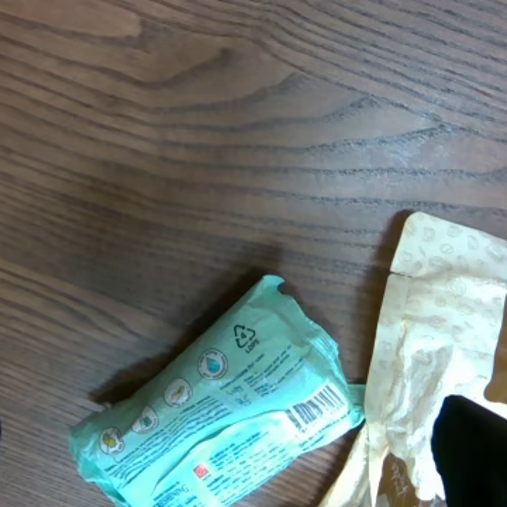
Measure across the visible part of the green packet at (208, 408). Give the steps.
Real size ~ 6.9 cm
Edge pixels: (172, 362), (265, 481)
Size in pixels = sqrt((265 - 172)**2 + (481 - 362)**2) = 151 px
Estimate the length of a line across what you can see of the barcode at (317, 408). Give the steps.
Real size ~ 2.3 cm
Edge pixels: (294, 424), (339, 394)
Size in pixels = sqrt((339 - 294)**2 + (424 - 394)**2) = 54 px
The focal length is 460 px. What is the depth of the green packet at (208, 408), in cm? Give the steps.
Depth = focal length * real size / size in pixels = 460 * 6.9 / 151 = 21.0 cm
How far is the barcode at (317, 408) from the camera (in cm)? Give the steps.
Depth = focal length * real size / size in pixels = 460 * 2.3 / 54 = 19.6 cm
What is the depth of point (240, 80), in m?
0.192
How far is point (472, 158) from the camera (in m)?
0.189
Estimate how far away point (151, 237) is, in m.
0.209
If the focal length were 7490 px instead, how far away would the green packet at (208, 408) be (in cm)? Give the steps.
Depth = focal length * real size / size in pixels = 7490 * 6.9 / 151 = 342.3 cm
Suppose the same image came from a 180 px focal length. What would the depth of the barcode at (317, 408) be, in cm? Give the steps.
Depth = focal length * real size / size in pixels = 180 * 2.3 / 54 = 7.7 cm
